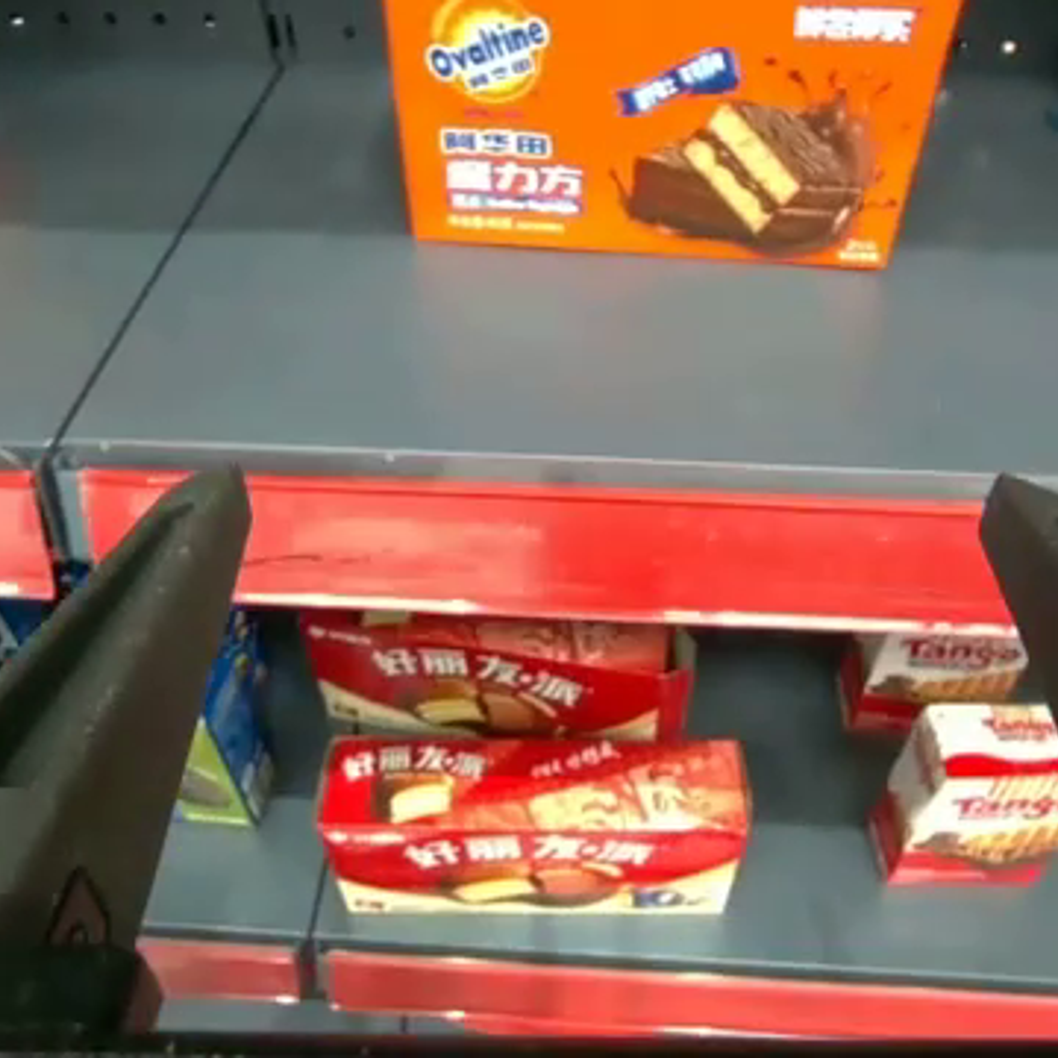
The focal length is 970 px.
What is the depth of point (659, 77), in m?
0.303
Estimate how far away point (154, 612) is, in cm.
9.3
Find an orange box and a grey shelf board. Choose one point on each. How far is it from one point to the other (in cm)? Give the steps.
Orange box: pixel (665, 127), depth: about 31.4 cm
Grey shelf board: pixel (339, 351), depth: about 31.5 cm
Difference across the image: about 12.9 cm
Depth difference = 31.5 - 31.4 = 0.1 cm
Distance = sqrt(difference across the image^2 + depth difference^2) = sqrt(12.9^2 + 0.1^2) = 12.9 cm
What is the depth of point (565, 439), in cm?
28.2
